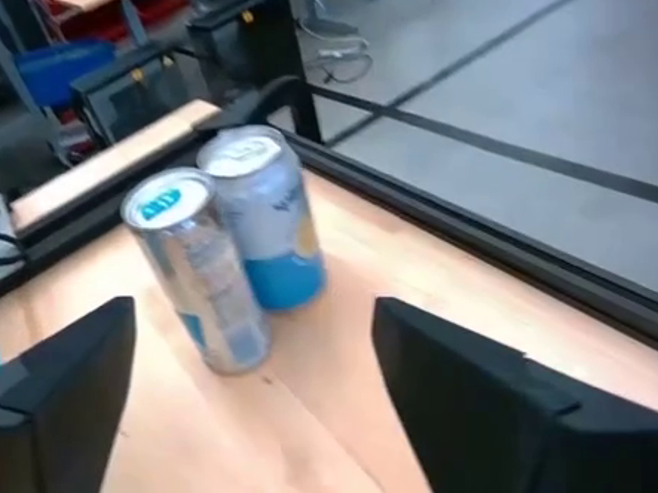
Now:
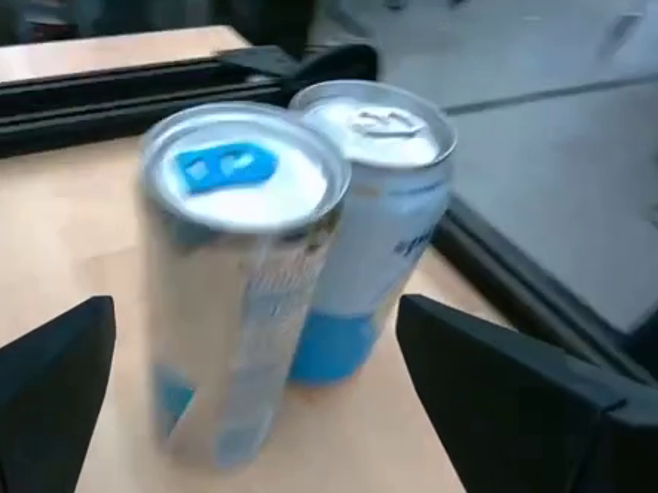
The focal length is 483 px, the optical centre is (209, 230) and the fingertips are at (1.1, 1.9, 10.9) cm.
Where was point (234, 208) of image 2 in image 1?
[165, 218]
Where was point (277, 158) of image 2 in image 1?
[182, 190]
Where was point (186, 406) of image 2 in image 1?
[201, 329]
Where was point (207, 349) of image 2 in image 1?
[186, 287]
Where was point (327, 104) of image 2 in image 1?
[215, 150]
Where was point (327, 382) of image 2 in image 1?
[297, 305]
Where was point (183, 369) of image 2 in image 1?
[184, 304]
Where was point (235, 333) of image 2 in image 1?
[193, 275]
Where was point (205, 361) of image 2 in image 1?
[189, 295]
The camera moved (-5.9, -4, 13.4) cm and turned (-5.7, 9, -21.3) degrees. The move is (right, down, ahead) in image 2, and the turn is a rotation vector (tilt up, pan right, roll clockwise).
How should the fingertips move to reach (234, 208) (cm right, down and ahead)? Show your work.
Match in image 1: (165, 218)
Lens distortion: small
With the camera's turn undone = (165, 218) rotated by (5.7, -9, 21.3) degrees = (104, 140)
Disparity in x = 104 - 234 = -130 px
Pixels from centre = 104 - 209 = -105 px
Depth = (focal length · move right - pixels from centre · move ahead) / disparity = (483 · (-5.9) - (-105) · 13.4) / (-130) = (-2849.7 - (-1407)) / (-130) = -1442.7 / (-130) = 11.1 cm
Right of the camera = (x - centre x) · depth / focal length = (234 - 209) · 11.1 / 483 = 0.6 cm
Down from the camera = (y - centre y) · depth / focal length = (208 - 230) · 11.1 / 483 = -0.5 cm
Offset = (right, down, depth) - fingertips = (0.6, -0.5, 11.1) - (1.1, 1.9, 10.9) = (-0.5, -2.4, 0.2) cm
Between the fingers? no
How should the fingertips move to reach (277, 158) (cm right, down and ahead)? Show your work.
Match in image 1: (182, 190)
Lens distortion: small
With the camera's turn undone = (182, 190) rotated by (5.7, -9, 21.3) degrees = (132, 119)
Disparity in x = 132 - 277 = -145 px
Pixels from centre = 132 - 209 = -77 px
Depth = (focal length · move right - pixels from centre · move ahead) / disparity = (483 · (-5.9) - (-77) · 13.4) / (-145) = (-2849.7 - (-1031.8)) / (-145) = -1817.9 / (-145) = 12.5 cm
Right of the camera = (x - centre x) · depth / focal length = (277 - 209) · 12.5 / 483 = 1.8 cm
Down from the camera = (y - centre y) · depth / focal length = (158 - 230) · 12.5 / 483 = -1.9 cm
Offset = (right, down, depth) - fingertips = (1.8, -1.9, 12.5) - (1.1, 1.9, 10.9) = (0.7, -3.8, 1.6) cm
Between the fingers? no
